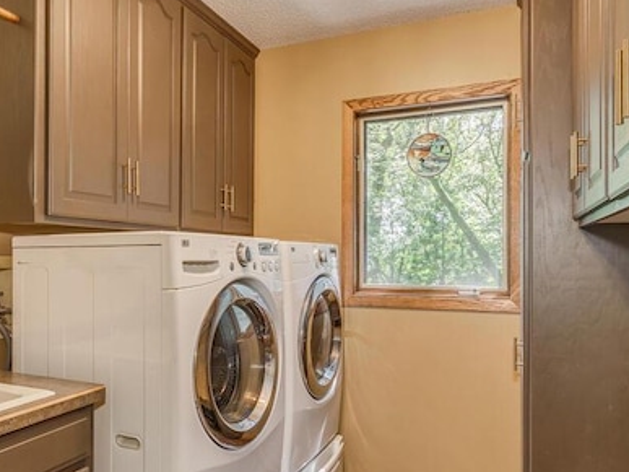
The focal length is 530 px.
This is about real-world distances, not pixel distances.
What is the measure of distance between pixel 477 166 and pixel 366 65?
30.1 inches

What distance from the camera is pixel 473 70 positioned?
260 centimetres

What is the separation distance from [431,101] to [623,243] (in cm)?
118

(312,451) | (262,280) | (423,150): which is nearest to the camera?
(262,280)

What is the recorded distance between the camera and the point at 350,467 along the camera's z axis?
2.72 metres

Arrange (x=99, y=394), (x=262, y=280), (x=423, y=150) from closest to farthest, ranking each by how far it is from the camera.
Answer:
(x=99, y=394) < (x=262, y=280) < (x=423, y=150)

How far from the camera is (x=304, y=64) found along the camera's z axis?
2919mm

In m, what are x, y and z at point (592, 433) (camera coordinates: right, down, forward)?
(0.92, 0.66, 1.79)

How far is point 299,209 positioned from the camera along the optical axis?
2880 mm

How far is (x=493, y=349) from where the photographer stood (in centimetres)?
250

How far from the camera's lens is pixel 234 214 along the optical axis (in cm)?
275

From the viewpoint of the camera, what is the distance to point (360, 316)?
2.74 metres

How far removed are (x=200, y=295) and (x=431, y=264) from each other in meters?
1.54

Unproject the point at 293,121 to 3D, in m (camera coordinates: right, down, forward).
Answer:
(-0.12, -0.62, 2.92)

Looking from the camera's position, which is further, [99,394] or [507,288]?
[507,288]

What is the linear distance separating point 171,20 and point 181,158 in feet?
1.89

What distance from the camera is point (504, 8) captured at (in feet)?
8.41

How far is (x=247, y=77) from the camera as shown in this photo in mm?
2918

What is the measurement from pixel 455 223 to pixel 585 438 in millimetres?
1161

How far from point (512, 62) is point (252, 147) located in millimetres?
1356

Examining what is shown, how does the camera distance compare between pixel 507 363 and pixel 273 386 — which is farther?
pixel 507 363

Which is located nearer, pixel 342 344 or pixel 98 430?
pixel 98 430

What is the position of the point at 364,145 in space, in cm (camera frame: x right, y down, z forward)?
(26, -47, 285)
